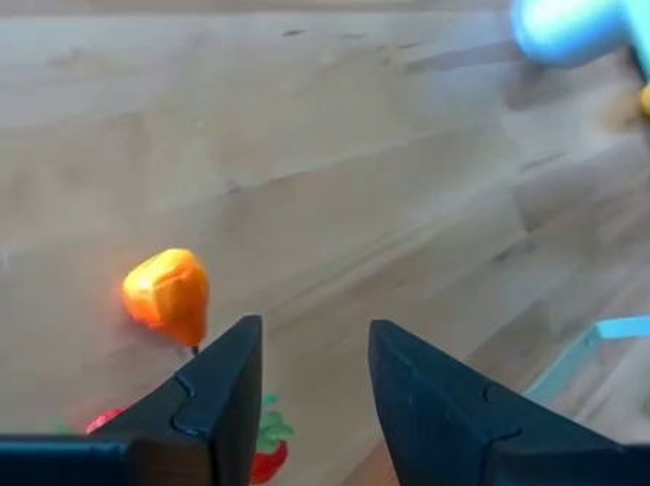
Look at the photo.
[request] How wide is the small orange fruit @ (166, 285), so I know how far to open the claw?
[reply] 3.0 cm.
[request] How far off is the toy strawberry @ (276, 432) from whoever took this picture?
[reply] 18.8 cm.
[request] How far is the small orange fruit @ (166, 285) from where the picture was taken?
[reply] 16.5 cm.
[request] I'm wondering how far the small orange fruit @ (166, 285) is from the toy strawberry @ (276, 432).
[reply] 7.5 cm.
